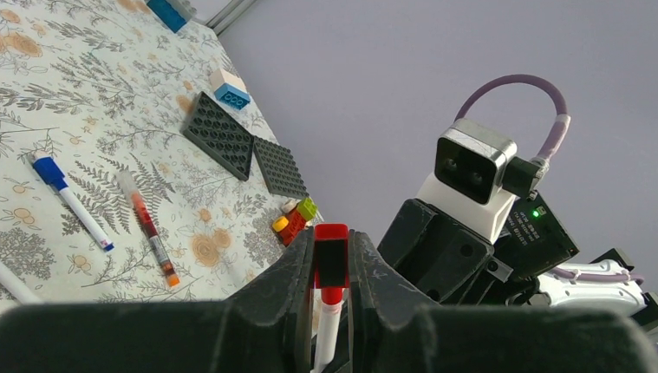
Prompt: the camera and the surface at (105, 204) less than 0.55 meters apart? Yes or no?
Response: yes

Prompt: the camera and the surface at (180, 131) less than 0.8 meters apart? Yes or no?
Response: yes

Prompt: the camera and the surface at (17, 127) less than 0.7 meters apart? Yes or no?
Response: yes

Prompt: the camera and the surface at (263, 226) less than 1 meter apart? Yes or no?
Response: yes

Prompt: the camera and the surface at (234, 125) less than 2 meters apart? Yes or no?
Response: yes

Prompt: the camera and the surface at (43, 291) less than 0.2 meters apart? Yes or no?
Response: no

